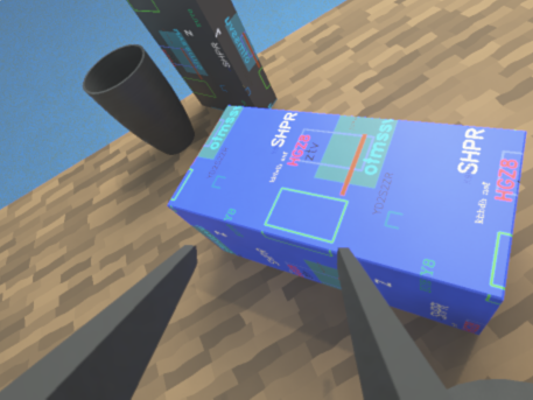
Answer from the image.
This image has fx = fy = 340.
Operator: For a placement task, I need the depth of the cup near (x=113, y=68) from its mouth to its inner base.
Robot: approximately 0.087 m
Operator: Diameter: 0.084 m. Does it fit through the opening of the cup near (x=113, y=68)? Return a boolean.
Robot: false
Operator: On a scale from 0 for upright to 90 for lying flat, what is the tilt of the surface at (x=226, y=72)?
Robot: approximately 0 deg
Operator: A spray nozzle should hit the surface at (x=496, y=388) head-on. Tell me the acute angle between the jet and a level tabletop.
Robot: approximately 90 deg
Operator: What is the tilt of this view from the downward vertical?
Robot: approximately 38 deg
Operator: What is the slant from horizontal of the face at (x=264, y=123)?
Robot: approximately 0 deg
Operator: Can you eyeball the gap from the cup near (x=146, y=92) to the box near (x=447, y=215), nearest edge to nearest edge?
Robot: approximately 0.081 m
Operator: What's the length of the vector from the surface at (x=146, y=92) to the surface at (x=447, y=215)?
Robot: approximately 0.233 m
